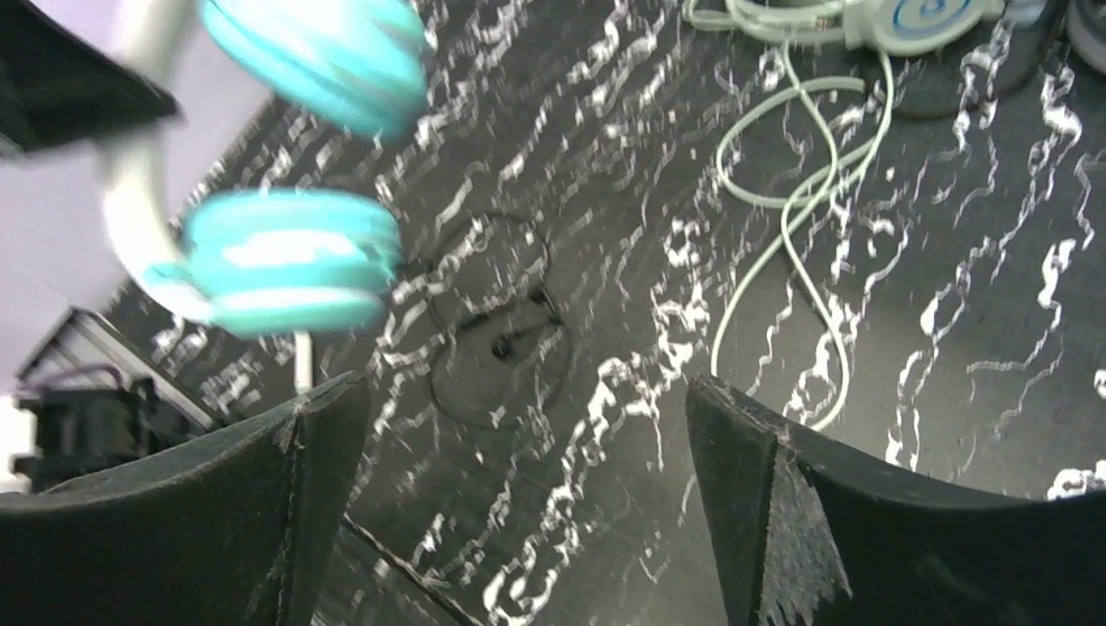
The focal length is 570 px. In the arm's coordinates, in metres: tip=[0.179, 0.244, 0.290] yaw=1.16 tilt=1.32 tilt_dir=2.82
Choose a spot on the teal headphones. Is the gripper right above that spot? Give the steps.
Teal headphones: pixel (286, 257)
Going straight down, the gripper lands at: (663, 504)
Error right in the image ≈ -0.103 m
Error up in the image ≈ 0.067 m
Image right, in the arm's axes = (cos(yaw), sin(yaw)) = (cos(1.16), sin(1.16)) = (0.399, 0.917)
Image up, in the arm's axes = (-sin(yaw), cos(yaw)) = (-0.917, 0.399)
Move = error right * image right + error up * image up = -0.103 * (0.399, 0.917) + 0.067 * (-0.917, 0.399) = (-0.103, -0.068) m
New position = tip + move = (0.179, 0.244) + (-0.103, -0.068) = (0.076, 0.176) m
Length of the move = sqrt((-0.103)^2 + (-0.068)^2) = 0.123 m
Lined up (within 0.02 m)? 0.123 >= 0.02, so no
